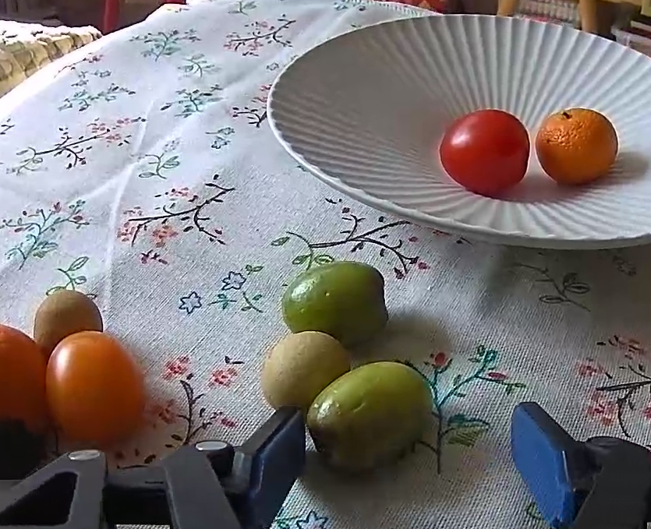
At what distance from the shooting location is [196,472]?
0.279ft

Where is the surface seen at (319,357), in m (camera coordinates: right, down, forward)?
(-0.002, 0.025, 0.158)

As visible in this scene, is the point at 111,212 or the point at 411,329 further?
the point at 111,212

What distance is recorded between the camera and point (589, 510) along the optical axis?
0.067 meters

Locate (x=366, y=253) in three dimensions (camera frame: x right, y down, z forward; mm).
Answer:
(15, -4, 214)

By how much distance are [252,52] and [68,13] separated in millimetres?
1731

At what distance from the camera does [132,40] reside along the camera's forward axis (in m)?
0.402

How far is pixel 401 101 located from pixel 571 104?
87 mm

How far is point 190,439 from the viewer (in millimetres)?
163

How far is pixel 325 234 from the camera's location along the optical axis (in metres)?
0.223

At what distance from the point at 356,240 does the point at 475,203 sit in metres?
0.047

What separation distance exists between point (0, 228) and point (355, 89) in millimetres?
187

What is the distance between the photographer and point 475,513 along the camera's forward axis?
0.134 metres

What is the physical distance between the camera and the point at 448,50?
293mm

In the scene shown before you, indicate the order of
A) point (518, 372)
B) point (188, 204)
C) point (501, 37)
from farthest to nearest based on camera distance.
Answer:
point (501, 37), point (188, 204), point (518, 372)

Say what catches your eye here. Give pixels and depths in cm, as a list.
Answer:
- small mandarin [576, 146]: 21.4 cm
- white ribbed bowl [380, 97]: 27.0 cm
- pale yellowish round fruit [306, 366]: 15.6 cm
- oval green fruit [368, 413]: 13.9 cm
- red tomato [485, 152]: 21.5 cm

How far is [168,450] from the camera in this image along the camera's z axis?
0.161 metres

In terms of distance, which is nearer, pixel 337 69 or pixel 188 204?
pixel 188 204
